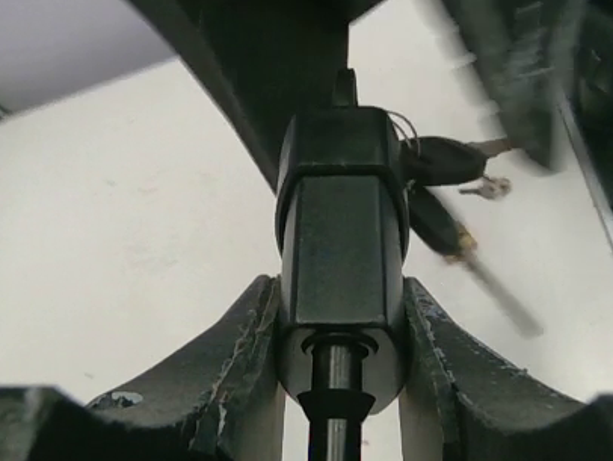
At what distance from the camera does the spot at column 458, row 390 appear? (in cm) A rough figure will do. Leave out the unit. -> 8
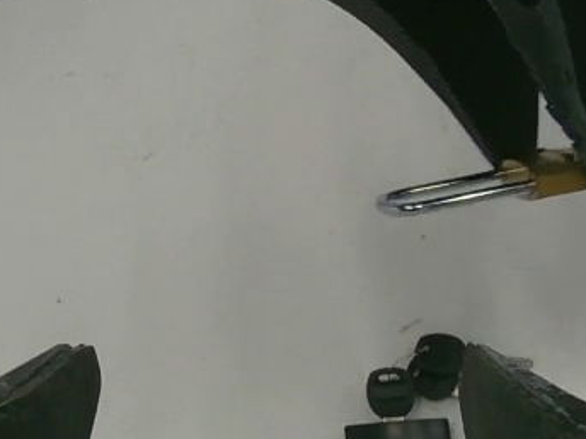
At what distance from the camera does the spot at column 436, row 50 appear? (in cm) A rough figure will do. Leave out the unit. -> 22
